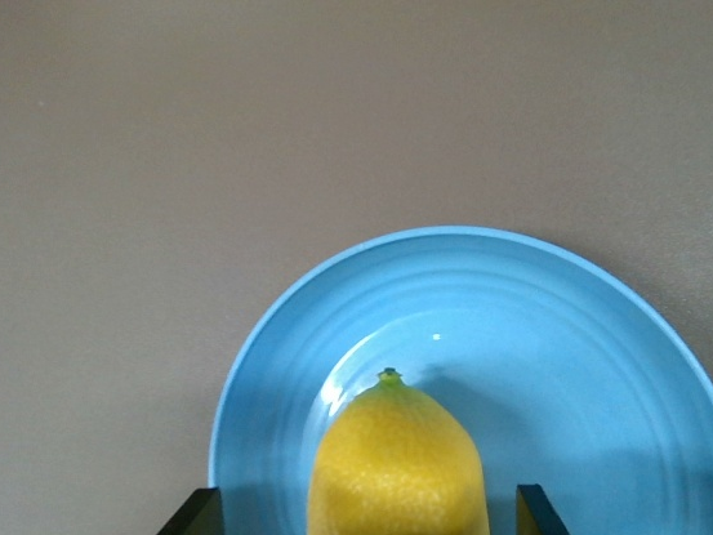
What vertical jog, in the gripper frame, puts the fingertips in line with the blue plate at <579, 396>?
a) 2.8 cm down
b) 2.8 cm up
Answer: b
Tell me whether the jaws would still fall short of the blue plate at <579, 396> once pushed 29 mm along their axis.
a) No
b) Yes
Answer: a
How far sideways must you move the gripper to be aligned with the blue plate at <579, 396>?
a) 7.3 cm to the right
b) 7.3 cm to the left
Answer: a
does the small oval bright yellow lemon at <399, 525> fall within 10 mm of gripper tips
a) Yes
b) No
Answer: b
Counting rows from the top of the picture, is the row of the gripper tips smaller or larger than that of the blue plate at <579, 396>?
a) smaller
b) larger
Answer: b
